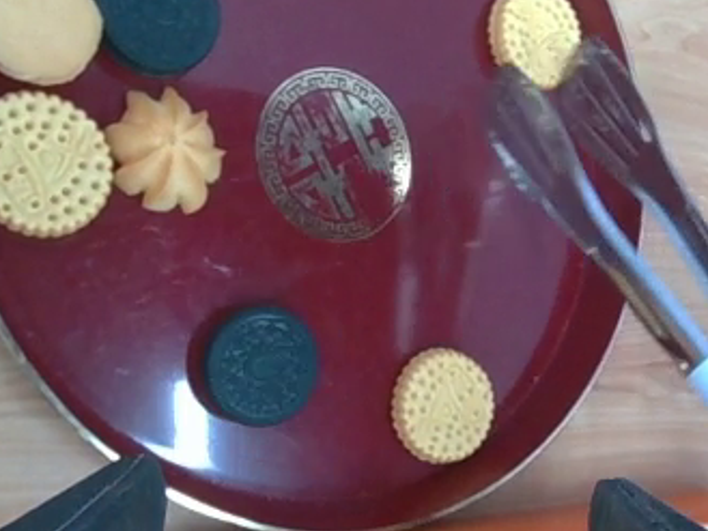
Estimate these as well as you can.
- Based on this photo, what's the distance between pixel column 13, row 336 and pixel column 577, row 145? (in inches)
= 8.4
- Measure how far pixel column 207, row 409 and pixel column 653, row 155 are from each other. (in inches)
= 7.4
- Depth-wise, pixel column 687, row 16 or pixel column 13, row 336: which comes first?
= pixel column 13, row 336
